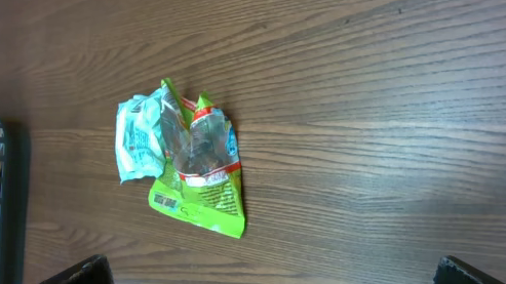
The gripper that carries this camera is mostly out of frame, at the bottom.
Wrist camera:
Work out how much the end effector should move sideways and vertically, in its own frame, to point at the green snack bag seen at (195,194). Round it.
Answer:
It's 9 cm left and 13 cm down.
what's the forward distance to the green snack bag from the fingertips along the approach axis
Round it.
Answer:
25 cm forward.
